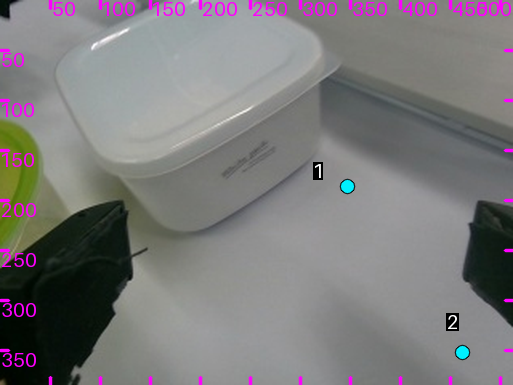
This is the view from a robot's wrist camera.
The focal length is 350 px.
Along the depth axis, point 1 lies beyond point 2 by 5.5 cm.
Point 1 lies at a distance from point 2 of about 9.0 cm.
